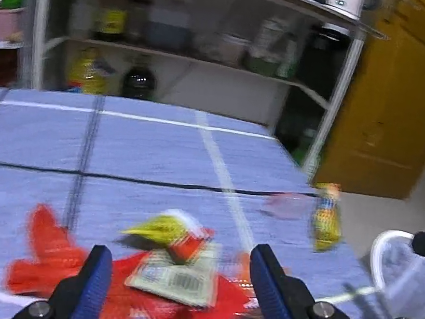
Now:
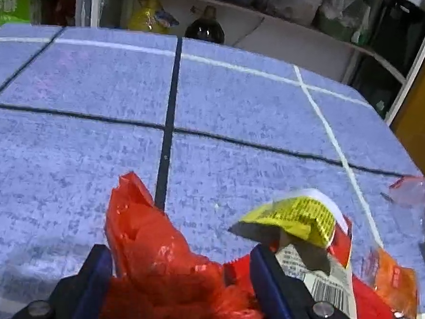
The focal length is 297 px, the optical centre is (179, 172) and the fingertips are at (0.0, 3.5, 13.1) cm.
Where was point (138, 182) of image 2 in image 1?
[48, 211]
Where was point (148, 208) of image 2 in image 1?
[52, 226]
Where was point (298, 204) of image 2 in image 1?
[157, 219]
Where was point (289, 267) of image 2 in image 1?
[155, 264]
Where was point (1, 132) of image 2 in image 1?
out of view
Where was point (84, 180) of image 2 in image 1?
[19, 211]
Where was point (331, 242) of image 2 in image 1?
[180, 245]
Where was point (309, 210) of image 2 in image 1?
[166, 222]
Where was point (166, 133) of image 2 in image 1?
[79, 177]
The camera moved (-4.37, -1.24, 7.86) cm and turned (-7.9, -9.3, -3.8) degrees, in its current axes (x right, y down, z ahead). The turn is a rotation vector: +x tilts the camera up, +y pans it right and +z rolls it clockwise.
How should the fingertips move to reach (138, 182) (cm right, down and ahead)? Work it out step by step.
Match in image 1: (48, 211)
Lens distortion: too large to triangulate
Estimated depth ≈ 14.4 cm
Right of the camera = (x - centre x) · depth / focal length = (138 - 179) · 14.4 / 297 = -2.0 cm
Down from the camera = (y - centre y) · depth / focal length = (182 - 172) · 14.4 / 297 = 0.5 cm
Offset = (right, down, depth) - fingertips = (-2.0, 0.5, 14.4) - (0.0, 3.5, 13.1) = (-2.0, -3.0, 1.3) cm
Would closing now pinch that exact spot? no
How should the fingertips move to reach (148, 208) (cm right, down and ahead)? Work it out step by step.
Match in image 1: (52, 226)
Lens distortion: too large to triangulate
Estimated depth ≈ 13.2 cm
Right of the camera = (x - centre x) · depth / focal length = (148 - 179) · 13.2 / 297 = -1.4 cm
Down from the camera = (y - centre y) · depth / focal length = (208 - 172) · 13.2 / 297 = 1.6 cm
Offset = (right, down, depth) - fingertips = (-1.4, 1.6, 13.2) - (0.0, 3.5, 13.1) = (-1.4, -1.9, 0.1) cm
Would closing now pinch that exact spot? maybe
